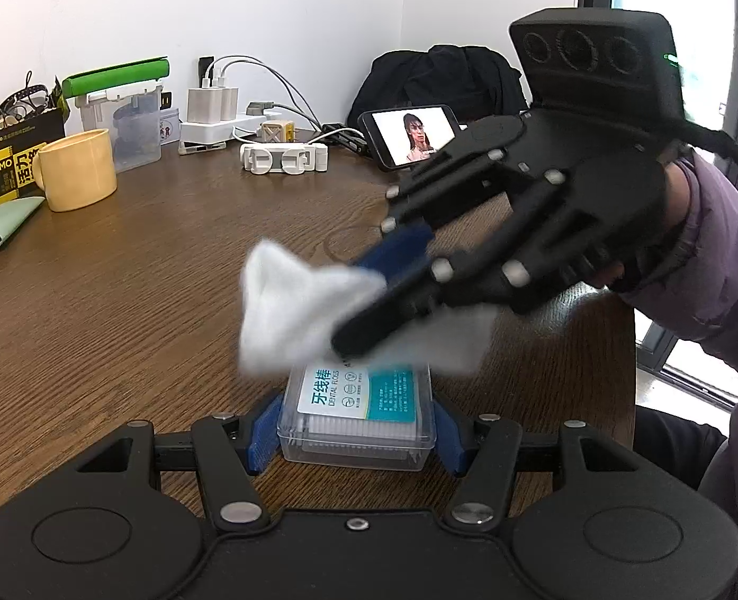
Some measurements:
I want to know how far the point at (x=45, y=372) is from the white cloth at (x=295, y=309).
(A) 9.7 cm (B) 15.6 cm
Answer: (B) 15.6 cm
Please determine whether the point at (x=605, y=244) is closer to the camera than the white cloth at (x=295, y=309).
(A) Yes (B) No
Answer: (A) Yes
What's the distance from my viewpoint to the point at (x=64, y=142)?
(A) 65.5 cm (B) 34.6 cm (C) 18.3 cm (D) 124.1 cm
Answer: (B) 34.6 cm
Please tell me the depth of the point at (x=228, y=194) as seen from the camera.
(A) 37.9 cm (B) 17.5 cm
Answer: (A) 37.9 cm
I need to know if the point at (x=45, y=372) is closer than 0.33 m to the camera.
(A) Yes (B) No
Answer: (A) Yes
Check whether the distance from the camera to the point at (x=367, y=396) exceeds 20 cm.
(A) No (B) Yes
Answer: (A) No
